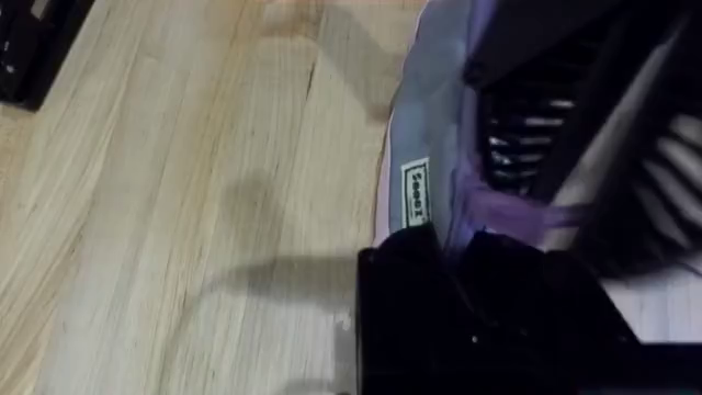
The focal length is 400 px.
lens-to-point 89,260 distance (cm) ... 26.9
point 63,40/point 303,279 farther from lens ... point 63,40
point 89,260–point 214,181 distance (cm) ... 9.8
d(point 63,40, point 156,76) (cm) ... 8.0
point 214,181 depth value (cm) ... 27.9
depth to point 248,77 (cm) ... 29.8
